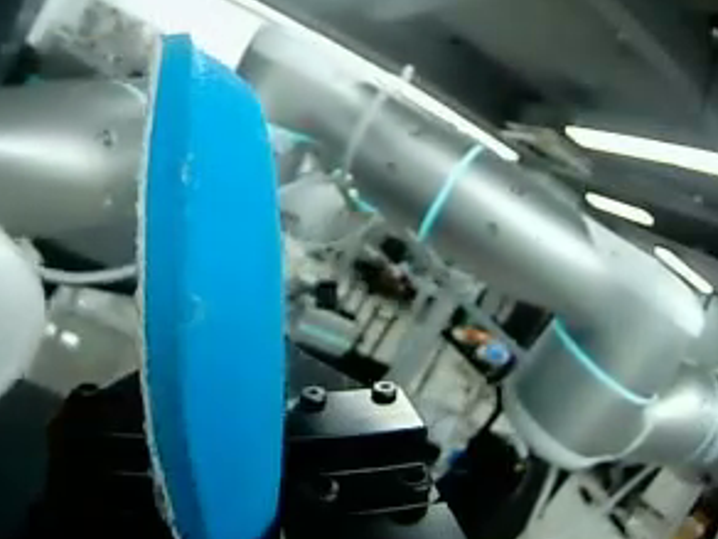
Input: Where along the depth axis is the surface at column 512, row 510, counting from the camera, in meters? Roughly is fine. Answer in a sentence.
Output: The z-distance from the camera to the surface at column 512, row 510 is 1.81 m.
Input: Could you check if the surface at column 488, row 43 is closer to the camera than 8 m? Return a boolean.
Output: True
